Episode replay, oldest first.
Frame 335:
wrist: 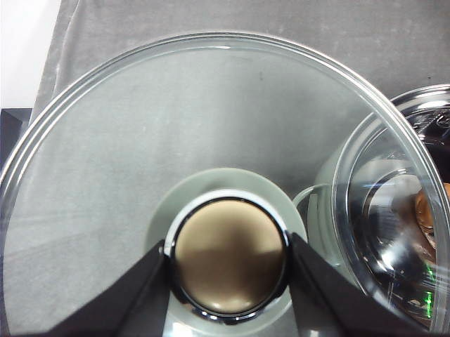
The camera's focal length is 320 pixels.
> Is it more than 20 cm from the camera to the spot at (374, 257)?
Yes.
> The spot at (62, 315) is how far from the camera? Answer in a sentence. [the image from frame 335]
From where the picture was taken, the spot at (62, 315) is about 40.2 cm away.
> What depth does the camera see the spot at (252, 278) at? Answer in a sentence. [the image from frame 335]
The distance from the camera to the spot at (252, 278) comes out to 10.7 cm.
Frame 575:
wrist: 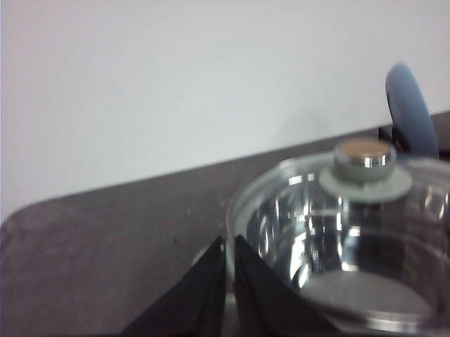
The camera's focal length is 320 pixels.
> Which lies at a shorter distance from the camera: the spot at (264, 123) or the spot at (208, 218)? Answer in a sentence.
Of the two, the spot at (264, 123) and the spot at (208, 218), the one nearest the camera is the spot at (208, 218).
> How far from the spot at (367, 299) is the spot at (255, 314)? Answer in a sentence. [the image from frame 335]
The distance from the spot at (255, 314) to the spot at (367, 299) is 4.0 cm.
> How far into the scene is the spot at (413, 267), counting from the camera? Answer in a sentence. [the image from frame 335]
The spot at (413, 267) sits 35.3 cm from the camera.
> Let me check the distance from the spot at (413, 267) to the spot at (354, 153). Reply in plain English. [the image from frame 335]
Straight-line distance, the spot at (413, 267) to the spot at (354, 153): 15.9 cm.
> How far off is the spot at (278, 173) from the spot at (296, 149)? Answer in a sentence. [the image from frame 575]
The spot at (296, 149) and the spot at (278, 173) sit about 45.2 cm from each other.
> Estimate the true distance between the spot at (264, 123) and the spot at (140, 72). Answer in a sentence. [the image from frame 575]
The actual distance between the spot at (264, 123) and the spot at (140, 72) is close to 31.1 cm.
